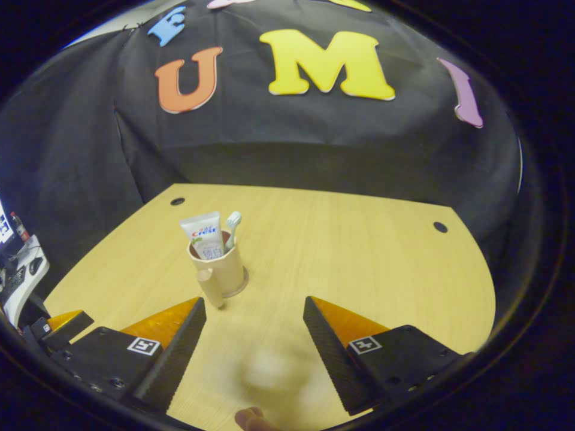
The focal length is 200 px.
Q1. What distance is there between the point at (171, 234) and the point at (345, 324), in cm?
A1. approx. 44.3 cm

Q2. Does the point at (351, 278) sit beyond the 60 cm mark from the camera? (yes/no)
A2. no

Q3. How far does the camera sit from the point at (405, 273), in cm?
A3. approx. 31.0 cm

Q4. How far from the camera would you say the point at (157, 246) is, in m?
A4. approx. 0.364 m

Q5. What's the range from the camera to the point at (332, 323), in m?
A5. approx. 0.098 m

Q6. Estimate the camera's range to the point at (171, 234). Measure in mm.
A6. approx. 403 mm

